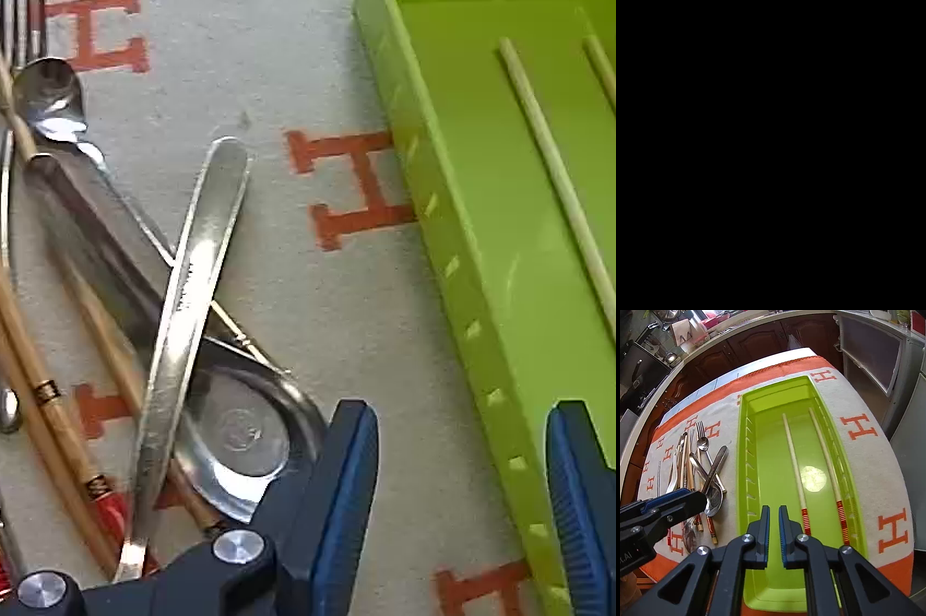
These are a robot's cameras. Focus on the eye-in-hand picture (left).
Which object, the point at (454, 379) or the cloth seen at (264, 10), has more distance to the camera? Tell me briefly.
Farther: the cloth seen at (264, 10)
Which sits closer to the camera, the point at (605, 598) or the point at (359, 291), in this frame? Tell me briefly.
The point at (605, 598) sits closer.
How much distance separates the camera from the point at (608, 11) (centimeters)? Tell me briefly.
Around 23.9 cm.
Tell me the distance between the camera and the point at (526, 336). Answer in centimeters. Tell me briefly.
I'd estimate 21.1 cm.
